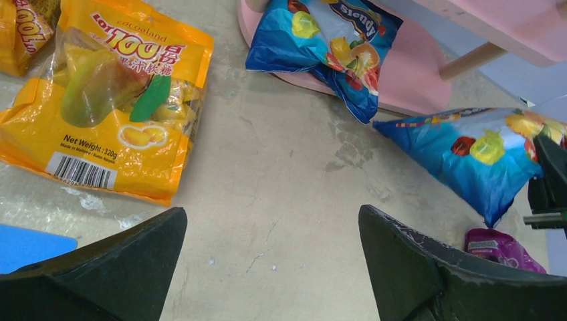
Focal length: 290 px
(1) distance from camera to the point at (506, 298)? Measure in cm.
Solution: Its depth is about 5.0 cm.
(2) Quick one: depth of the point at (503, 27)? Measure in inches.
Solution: It's about 11.1 in away.
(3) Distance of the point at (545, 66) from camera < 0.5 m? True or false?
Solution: true
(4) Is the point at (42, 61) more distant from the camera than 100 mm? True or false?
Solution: true
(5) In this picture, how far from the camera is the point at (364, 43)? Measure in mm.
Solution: About 361 mm.
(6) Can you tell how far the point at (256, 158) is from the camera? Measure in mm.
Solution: It's roughly 340 mm from the lens.
